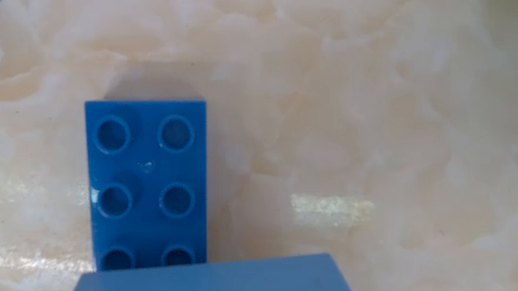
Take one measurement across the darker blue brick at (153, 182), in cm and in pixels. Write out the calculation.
True size ≈ 3.0 cm
Opposite edges: (90, 186), (206, 180)
Apparent size = √((206 - 90)² + (186 - 180)²) = 116 px
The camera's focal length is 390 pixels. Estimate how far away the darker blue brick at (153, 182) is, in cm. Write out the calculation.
Distance = focal length × true size / apparent size = 390 × 3.0 / 116 = 10.1 cm
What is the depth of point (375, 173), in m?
0.127
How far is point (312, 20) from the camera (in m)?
0.118
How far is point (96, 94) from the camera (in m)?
0.120
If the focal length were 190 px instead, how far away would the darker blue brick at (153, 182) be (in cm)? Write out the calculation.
Distance = focal length × true size / apparent size = 190 × 3.0 / 116 = 4.9 cm
